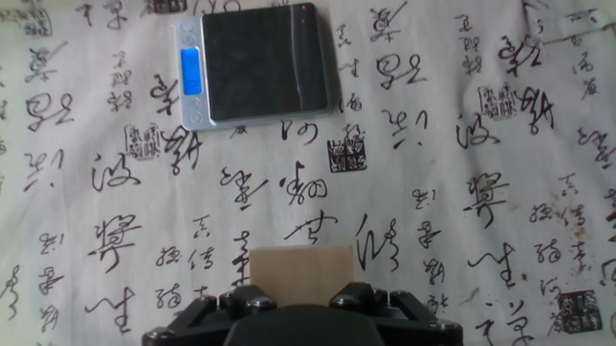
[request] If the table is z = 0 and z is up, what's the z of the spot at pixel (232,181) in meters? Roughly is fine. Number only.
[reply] 0.00
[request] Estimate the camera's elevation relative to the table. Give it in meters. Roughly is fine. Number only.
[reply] 0.35
